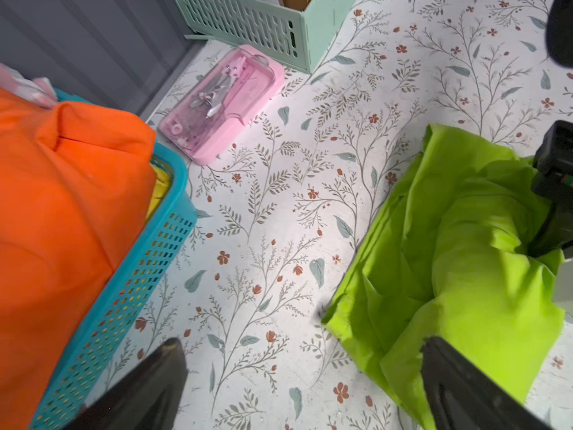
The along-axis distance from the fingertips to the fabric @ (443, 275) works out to 104 millimetres.
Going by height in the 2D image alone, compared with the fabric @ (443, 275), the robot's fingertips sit lower.
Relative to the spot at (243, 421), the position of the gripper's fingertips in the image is higher.
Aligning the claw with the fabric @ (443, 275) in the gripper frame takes 124 millimetres to the right and 56 millimetres down.
